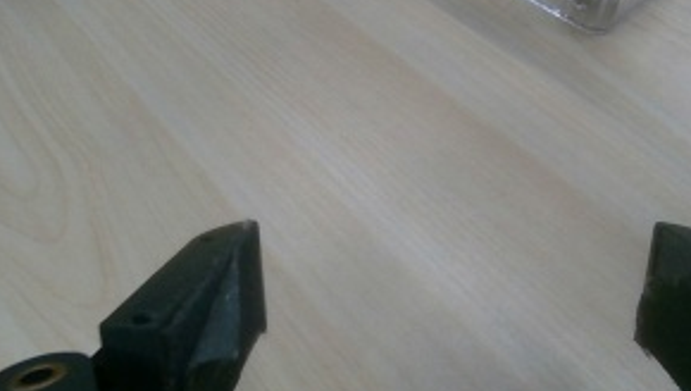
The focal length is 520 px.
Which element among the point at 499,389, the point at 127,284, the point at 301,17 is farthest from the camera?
the point at 301,17

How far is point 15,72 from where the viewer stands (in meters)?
0.220

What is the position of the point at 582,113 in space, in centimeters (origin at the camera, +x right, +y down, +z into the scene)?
(8.0, -2.8, 16.7)

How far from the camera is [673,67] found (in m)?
0.171

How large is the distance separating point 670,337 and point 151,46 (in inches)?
8.11

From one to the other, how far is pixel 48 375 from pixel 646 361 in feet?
0.419

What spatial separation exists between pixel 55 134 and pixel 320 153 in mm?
98

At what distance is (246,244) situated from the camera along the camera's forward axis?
92 mm

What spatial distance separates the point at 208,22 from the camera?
0.220 meters

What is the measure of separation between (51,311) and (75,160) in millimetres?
55

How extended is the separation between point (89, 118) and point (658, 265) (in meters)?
0.191

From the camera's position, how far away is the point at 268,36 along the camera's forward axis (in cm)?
21.0

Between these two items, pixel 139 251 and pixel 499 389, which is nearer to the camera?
pixel 499 389

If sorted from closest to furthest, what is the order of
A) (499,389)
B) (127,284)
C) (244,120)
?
(499,389)
(127,284)
(244,120)

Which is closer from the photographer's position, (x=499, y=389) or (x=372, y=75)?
(x=499, y=389)

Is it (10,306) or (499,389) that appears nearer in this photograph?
(499,389)

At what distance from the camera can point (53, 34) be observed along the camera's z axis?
23.0 centimetres

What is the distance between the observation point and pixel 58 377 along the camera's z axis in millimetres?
64

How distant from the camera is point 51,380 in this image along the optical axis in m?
0.064

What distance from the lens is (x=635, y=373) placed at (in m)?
0.122

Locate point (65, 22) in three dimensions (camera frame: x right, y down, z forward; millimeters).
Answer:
(-116, -72, 234)

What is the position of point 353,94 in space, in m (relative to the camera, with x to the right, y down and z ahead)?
(0.004, -0.036, 0.187)

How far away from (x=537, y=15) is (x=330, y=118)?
0.296 feet
